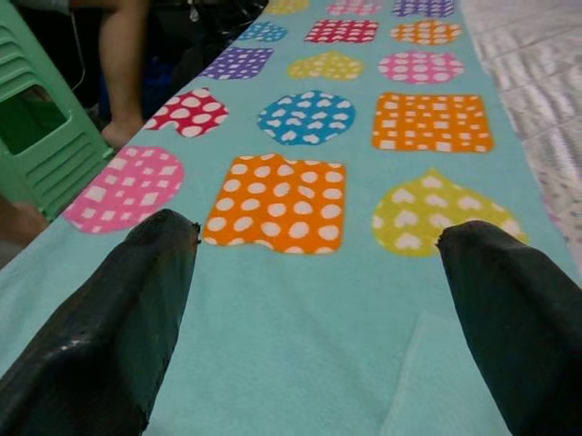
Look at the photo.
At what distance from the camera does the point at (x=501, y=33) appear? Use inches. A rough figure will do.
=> 27 inches
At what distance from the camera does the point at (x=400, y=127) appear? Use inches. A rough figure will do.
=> 18 inches
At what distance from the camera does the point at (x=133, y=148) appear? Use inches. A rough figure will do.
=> 18 inches
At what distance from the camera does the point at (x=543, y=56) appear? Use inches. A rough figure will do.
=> 24 inches
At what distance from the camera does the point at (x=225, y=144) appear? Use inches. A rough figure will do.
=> 18 inches
